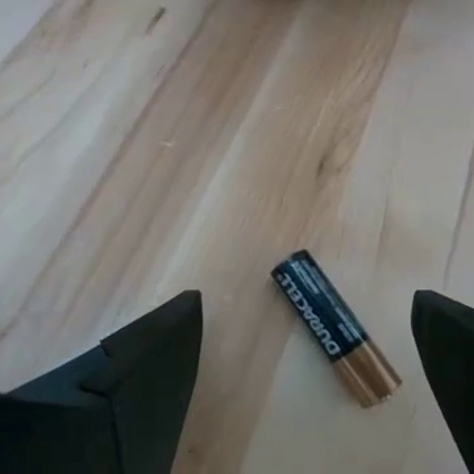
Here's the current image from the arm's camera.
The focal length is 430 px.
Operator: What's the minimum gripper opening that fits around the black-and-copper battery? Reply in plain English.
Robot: About 0.5 in, judging by the image.
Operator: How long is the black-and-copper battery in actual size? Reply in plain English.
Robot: Roughly 1.9 in.
